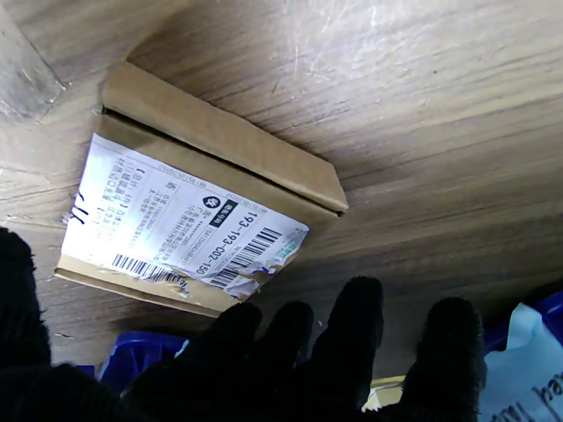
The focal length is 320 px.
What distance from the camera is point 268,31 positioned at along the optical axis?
0.11 meters

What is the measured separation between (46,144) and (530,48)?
201 mm

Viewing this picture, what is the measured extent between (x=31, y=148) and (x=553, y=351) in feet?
1.17

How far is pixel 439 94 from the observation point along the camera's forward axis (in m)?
0.14

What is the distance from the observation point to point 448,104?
147 mm

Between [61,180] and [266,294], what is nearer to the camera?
[61,180]

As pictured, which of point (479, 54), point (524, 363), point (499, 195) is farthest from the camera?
point (524, 363)

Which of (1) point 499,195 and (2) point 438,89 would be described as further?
(1) point 499,195

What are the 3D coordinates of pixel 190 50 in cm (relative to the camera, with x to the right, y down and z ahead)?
(-3.3, -5.9, 11.4)

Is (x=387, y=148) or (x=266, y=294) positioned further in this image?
(x=266, y=294)

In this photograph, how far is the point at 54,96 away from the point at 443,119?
0.538 ft

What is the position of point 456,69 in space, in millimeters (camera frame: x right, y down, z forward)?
(67, -55, 136)

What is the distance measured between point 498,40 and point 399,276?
156 millimetres

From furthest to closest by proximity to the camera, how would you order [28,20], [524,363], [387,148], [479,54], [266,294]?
1. [524,363]
2. [266,294]
3. [387,148]
4. [479,54]
5. [28,20]

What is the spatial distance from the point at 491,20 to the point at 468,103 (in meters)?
0.03

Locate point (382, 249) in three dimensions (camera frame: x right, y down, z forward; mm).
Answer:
(63, 25, 216)

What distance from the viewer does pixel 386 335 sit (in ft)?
1.01

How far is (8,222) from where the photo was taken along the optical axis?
16.0cm

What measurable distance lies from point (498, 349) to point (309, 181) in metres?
0.28

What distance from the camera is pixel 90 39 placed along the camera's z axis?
0.10 metres

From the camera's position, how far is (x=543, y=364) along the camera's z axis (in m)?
0.27

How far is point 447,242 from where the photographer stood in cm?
21.9

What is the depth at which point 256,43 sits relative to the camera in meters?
0.12
